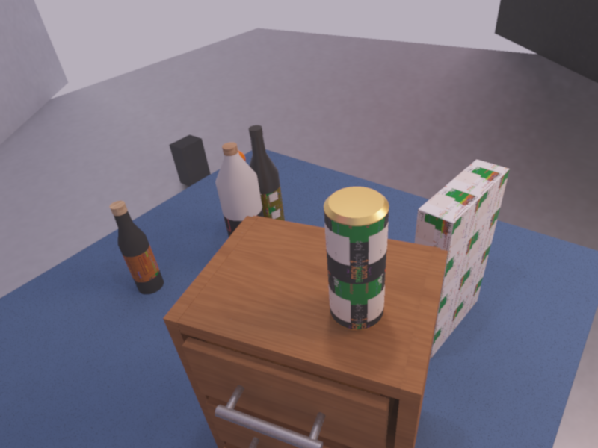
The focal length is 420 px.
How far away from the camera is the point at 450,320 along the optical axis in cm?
76.3

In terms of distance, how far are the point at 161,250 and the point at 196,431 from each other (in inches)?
20.29

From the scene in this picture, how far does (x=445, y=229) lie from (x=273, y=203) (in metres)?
0.495

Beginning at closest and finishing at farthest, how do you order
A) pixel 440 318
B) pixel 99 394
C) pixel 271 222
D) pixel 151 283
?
pixel 271 222 → pixel 440 318 → pixel 99 394 → pixel 151 283

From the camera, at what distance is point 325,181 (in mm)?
1293

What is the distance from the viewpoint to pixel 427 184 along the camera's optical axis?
102.10 inches

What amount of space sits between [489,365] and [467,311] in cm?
12.0

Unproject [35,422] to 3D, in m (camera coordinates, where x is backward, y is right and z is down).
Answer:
(-0.730, -0.461, 0.348)

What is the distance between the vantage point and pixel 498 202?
27.73 inches

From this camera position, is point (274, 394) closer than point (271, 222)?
Yes

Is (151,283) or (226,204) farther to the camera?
(151,283)

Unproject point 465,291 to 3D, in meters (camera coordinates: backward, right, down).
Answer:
(-0.763, 0.304, 0.124)

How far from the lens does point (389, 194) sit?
1204mm

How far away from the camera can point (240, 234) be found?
53.7cm

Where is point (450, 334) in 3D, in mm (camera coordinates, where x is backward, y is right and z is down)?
(-802, 291, 212)

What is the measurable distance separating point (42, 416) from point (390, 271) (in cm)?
68.5

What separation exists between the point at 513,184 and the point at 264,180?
2085mm

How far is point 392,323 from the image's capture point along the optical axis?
0.404 m

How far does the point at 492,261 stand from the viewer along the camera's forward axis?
950 millimetres

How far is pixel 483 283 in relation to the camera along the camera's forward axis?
0.900 meters

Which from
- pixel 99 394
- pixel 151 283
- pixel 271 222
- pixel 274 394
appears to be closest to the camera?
pixel 274 394

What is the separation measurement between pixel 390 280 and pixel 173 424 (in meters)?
0.489
